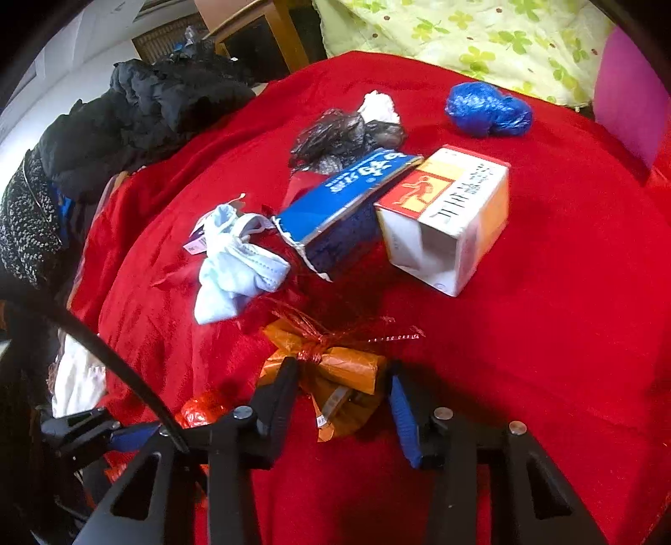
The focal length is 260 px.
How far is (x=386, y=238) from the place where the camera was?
0.139 metres

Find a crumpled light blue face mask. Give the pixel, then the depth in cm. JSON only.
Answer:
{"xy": [235, 268], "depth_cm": 12.5}

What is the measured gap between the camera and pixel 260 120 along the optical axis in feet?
1.433

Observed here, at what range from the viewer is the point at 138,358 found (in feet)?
0.665

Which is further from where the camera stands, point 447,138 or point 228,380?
point 447,138

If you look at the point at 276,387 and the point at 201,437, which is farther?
the point at 276,387

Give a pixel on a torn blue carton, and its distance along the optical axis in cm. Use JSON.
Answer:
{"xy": [343, 201], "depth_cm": 12.7}

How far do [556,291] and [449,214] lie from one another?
90 mm

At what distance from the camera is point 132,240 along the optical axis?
0.375 metres

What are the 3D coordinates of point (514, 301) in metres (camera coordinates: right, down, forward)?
(0.100, 0.003, 0.123)

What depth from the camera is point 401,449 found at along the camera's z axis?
0.344 ft

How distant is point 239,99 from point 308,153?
54.5 centimetres

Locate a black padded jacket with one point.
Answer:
(139, 109)

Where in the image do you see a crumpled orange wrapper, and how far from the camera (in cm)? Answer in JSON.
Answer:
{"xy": [336, 372], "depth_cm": 10.9}

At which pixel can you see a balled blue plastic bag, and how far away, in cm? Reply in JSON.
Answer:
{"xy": [486, 109], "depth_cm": 17.8}

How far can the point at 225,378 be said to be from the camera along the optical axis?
0.520ft

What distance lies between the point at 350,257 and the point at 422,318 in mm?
55

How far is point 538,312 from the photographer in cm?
11.5

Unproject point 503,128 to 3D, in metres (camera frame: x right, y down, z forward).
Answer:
(0.173, -0.177, 0.187)

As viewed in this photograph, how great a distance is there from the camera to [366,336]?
0.445 feet

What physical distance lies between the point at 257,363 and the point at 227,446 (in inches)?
3.81

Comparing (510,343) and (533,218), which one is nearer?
(510,343)
